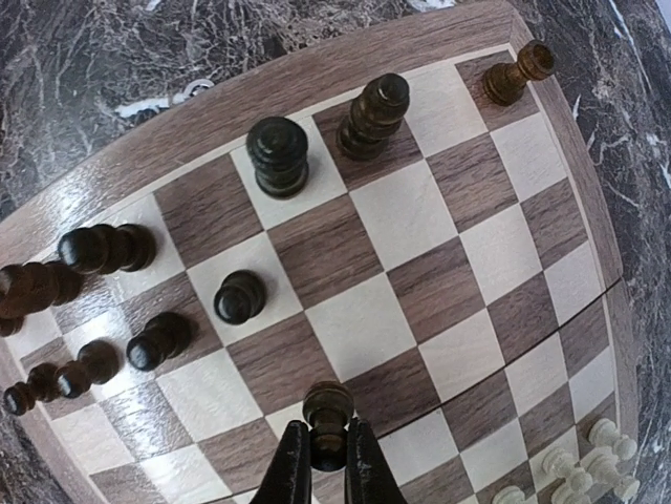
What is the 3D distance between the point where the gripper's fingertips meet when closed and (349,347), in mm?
35

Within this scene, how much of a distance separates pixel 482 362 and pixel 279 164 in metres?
0.108

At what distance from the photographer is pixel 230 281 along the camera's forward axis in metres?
0.109

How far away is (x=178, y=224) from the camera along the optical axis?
0.378 feet

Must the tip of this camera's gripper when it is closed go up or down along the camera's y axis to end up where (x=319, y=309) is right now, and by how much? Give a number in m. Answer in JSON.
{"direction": "up", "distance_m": 0.033}

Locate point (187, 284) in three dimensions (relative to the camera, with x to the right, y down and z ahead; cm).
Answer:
(-4.7, 1.1, 11.6)

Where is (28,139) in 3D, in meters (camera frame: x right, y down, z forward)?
(-0.147, -0.056, 0.129)

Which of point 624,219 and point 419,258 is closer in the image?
point 419,258

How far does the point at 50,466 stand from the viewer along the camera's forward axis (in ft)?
0.369

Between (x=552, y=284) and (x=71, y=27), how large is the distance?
0.260 metres

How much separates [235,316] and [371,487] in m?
0.055

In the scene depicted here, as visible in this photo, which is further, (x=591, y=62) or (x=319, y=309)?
(x=591, y=62)

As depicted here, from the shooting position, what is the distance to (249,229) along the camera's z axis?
11.8 cm

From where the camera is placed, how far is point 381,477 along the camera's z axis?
0.210 feet

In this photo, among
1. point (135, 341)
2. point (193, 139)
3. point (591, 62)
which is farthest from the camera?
point (591, 62)

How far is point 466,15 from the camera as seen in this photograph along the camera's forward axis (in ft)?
0.399

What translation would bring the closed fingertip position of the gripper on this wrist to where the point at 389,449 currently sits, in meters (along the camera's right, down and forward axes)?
(0.025, 0.026, 0.032)

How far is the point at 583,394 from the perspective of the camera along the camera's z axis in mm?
135

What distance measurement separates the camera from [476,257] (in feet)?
0.411

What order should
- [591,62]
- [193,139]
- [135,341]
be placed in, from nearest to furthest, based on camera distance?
[135,341]
[193,139]
[591,62]

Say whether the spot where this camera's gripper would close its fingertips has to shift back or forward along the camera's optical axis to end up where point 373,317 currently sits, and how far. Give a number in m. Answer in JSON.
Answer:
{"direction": "forward", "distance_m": 0.029}

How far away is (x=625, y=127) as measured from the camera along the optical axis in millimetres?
159

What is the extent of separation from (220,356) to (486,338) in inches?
3.92

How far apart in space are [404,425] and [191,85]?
16.4 cm

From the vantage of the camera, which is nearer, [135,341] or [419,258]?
[135,341]

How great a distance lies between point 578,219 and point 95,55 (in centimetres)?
23.5

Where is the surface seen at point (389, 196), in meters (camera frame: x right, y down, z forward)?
(0.022, -0.019, 0.122)
